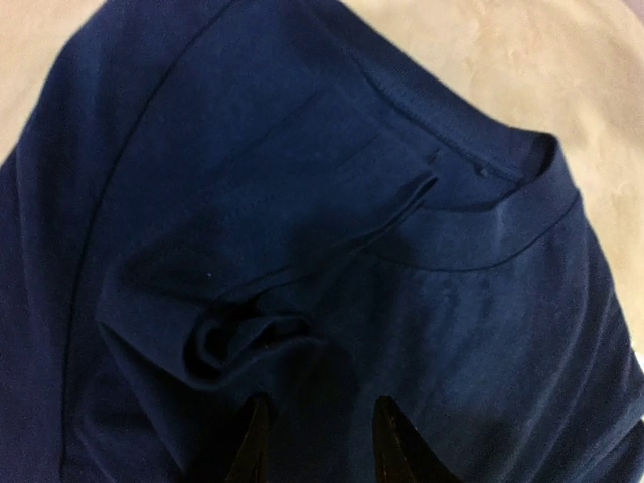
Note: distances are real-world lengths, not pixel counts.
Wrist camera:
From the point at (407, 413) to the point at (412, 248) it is 6.0 cm.
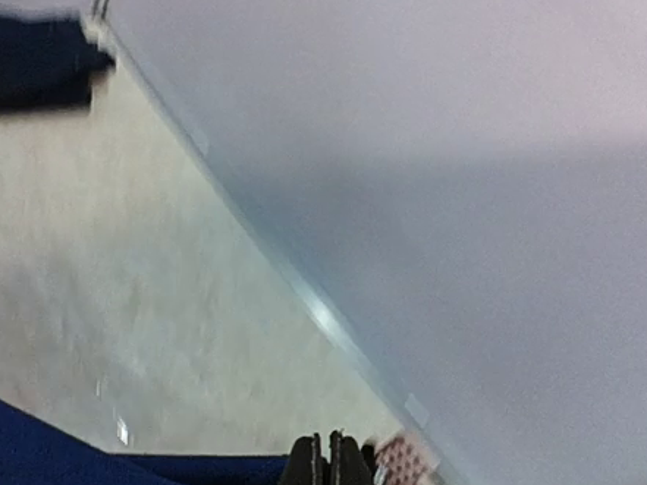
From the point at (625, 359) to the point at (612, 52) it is 31.1 cm.
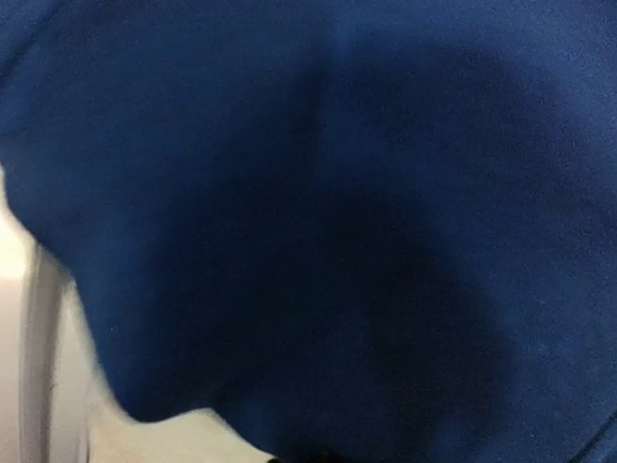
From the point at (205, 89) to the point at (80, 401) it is 7.2 cm.
